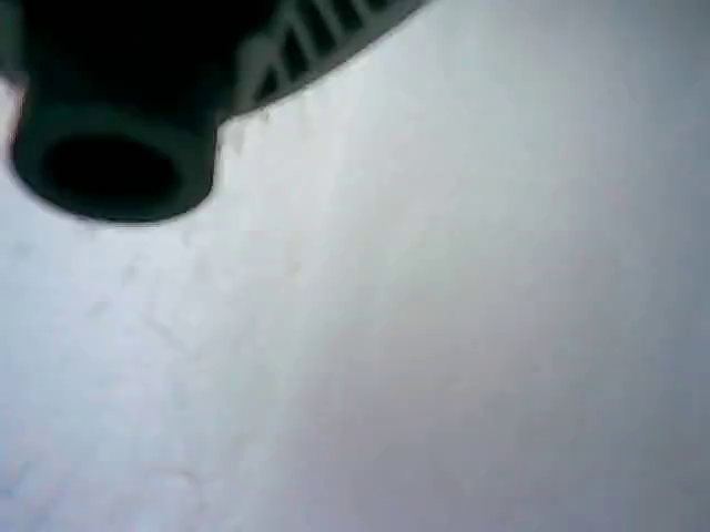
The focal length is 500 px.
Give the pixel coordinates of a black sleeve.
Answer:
(112,155)

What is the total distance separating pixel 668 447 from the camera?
25.7 centimetres

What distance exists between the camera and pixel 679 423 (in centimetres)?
25.8

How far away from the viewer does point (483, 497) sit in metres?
0.245
